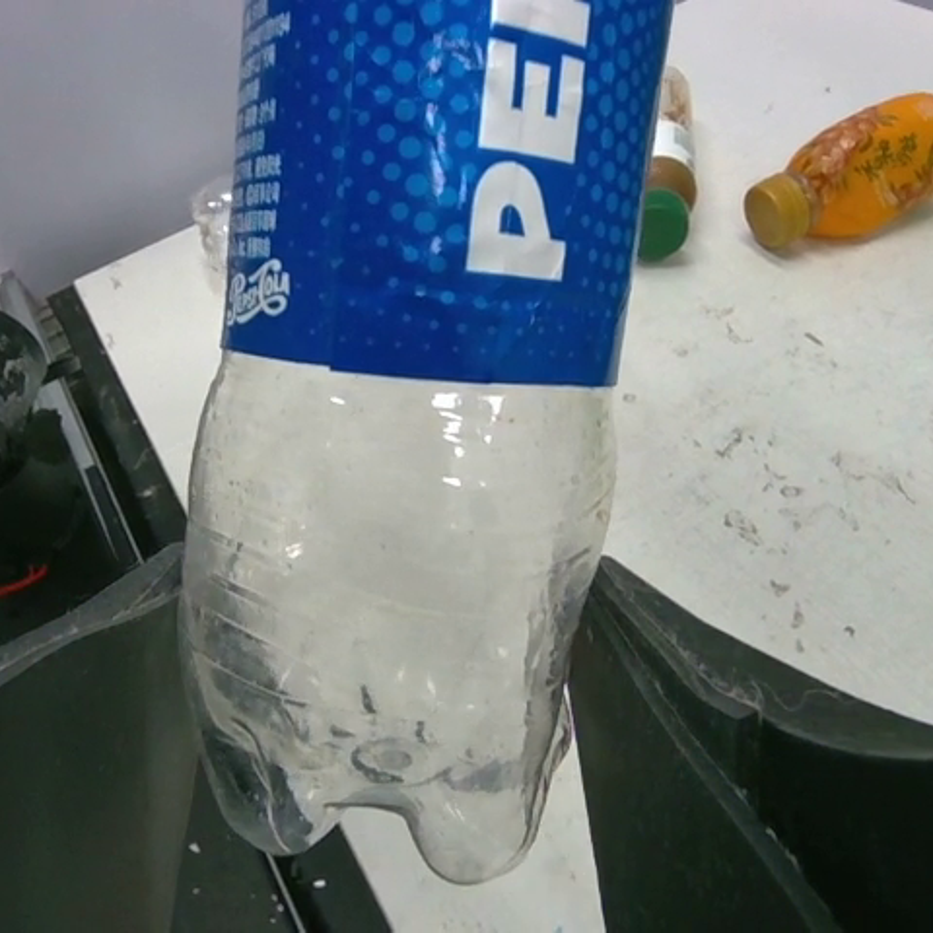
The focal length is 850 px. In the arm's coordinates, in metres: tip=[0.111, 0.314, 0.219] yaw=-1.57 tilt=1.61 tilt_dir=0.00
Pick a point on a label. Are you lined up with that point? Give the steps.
Label: pixel (444, 154)
Spot straight below the gripper: (389, 568)
Offset right in the image ≈ 0.022 m
Offset up in the image ≈ -0.003 m
Image right, in the arm's axes = (cos(yaw), sin(yaw)) = (cos(-1.57), sin(-1.57)) = (0.001, -1.000)
Image up, in the arm's axes = (-sin(yaw), cos(yaw)) = (1.000, 0.001)
Move = offset right × image right + offset up × image up = 0.022 × (0.001, -1.000) + (-0.003) × (1.000, 0.001) = (-0.003, -0.022) m
Goal = tip + move = (0.111, 0.314) + (-0.003, -0.022) = (0.108, 0.292) m
Distance to move = √((-0.003)² + (-0.022)²) = 0.022 m
Lined up (within 0.02 m)? 0.022 ≥ 0.02, so no
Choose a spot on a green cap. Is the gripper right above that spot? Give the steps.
Green cap: pixel (671, 228)
Spot straight below the gripper: (389, 568)
Offset right in the image ≈ 0.131 m
Offset up in the image ≈ 0.363 m
Image right, in the arm's axes = (cos(yaw), sin(yaw)) = (cos(-1.57), sin(-1.57)) = (0.001, -1.000)
Image up, in the arm's axes = (-sin(yaw), cos(yaw)) = (1.000, 0.001)
Move = offset right × image right + offset up × image up = 0.131 × (0.001, -1.000) + 0.363 × (1.000, 0.001) = (0.363, -0.131) m
Goal = tip + move = (0.111, 0.314) + (0.363, -0.131) = (0.474, 0.183) m
Distance to move = √(0.363² + (-0.131)²) = 0.386 m
Lined up (within 0.02 m)? 0.386 ≥ 0.02, so no
